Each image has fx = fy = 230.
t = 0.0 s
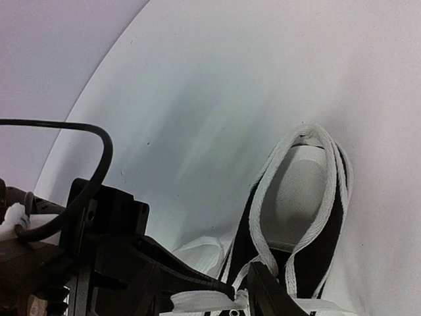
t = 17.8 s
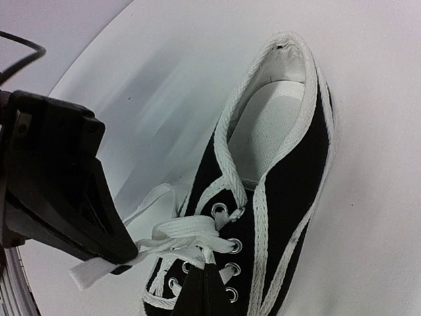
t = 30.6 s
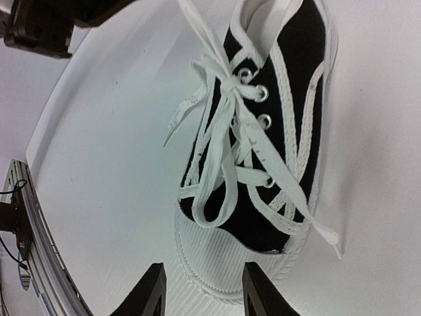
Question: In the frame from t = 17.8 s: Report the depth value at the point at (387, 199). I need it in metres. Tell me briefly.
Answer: Around 0.124m.

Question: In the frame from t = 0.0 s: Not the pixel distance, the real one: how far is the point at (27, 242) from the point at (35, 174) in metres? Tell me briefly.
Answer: Around 0.569m, point to point.

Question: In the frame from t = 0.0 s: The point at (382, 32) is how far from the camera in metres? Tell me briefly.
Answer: Its depth is about 0.188m.

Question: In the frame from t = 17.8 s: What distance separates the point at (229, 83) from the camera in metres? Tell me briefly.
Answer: Somewhere near 0.224m.

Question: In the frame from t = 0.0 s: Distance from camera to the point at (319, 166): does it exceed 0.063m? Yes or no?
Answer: yes

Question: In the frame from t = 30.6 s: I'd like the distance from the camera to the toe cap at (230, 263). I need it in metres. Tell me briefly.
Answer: Approximately 0.119m.

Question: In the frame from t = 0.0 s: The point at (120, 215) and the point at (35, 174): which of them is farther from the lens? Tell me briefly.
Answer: The point at (35, 174) is farther.

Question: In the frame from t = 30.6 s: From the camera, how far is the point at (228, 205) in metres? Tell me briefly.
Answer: It's about 0.122m away.

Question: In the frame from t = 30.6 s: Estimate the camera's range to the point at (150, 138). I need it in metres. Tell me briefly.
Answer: Depth: 0.235m.

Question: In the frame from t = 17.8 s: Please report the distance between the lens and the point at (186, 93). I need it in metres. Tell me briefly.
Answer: Depth: 0.243m.

